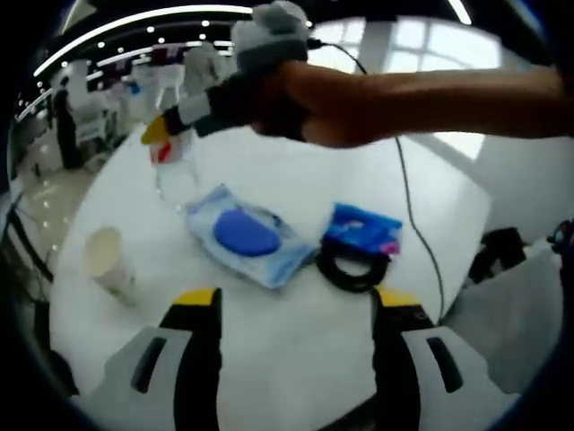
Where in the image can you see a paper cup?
[108, 262]

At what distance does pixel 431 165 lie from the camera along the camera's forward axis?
1002 mm

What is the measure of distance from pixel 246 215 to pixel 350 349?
24.4 centimetres

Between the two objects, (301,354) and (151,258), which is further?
(151,258)

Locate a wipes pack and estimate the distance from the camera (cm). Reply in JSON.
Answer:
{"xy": [246, 235], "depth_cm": 26.4}

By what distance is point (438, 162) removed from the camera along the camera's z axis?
121.6 cm

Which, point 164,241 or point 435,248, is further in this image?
point 435,248

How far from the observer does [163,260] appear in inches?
8.33

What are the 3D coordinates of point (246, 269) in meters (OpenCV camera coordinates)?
(-0.059, 0.071, 0.220)

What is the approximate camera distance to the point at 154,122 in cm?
12.8

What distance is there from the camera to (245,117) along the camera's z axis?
15.2 centimetres

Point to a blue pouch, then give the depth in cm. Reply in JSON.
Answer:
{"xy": [362, 228], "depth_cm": 29.0}

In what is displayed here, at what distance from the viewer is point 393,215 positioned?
408mm

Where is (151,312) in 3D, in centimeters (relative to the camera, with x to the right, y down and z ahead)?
(-16.7, 11.8, 15.1)

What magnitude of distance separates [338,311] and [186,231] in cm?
24.7

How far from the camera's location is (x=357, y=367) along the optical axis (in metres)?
0.151

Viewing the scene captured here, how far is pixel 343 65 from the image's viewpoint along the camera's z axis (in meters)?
2.689

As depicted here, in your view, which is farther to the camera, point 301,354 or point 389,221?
point 389,221

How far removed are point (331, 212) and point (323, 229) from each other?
57mm

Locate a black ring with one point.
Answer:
[352, 269]

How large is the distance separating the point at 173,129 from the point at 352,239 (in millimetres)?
264

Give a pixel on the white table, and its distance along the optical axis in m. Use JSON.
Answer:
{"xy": [296, 189], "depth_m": 0.412}
